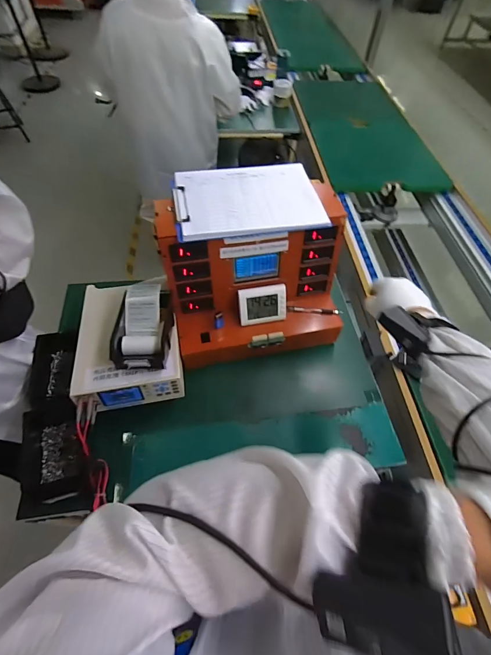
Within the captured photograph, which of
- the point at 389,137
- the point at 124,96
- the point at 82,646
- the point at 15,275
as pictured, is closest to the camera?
the point at 82,646

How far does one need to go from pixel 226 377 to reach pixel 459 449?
61.3 cm

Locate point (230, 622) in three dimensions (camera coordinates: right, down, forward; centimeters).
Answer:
(-1.1, 22.8, 25.5)

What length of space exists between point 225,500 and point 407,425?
2.382 ft

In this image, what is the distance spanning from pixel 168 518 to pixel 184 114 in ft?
4.624

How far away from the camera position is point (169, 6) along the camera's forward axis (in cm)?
104.6

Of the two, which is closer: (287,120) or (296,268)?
(296,268)

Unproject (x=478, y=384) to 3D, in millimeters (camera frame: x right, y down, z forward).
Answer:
(234, 58, 325)

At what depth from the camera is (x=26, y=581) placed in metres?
0.216

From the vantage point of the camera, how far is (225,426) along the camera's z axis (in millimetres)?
839

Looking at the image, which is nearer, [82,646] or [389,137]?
[82,646]

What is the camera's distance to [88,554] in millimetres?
217

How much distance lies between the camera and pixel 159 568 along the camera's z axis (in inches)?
8.22

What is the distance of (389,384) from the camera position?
34.14 inches

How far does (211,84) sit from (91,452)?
1.263 meters

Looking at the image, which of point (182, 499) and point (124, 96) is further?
point (124, 96)

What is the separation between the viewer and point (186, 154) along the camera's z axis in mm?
1400

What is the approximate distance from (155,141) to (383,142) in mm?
1017

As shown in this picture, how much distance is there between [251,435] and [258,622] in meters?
0.502

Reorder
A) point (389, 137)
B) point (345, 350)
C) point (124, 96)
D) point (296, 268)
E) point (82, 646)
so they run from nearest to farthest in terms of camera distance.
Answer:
point (82, 646)
point (296, 268)
point (345, 350)
point (124, 96)
point (389, 137)

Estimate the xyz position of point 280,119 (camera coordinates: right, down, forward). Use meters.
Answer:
(0.184, -1.087, 1.711)

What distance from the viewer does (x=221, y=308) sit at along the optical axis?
0.796 m

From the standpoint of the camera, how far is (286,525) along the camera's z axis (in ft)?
0.709
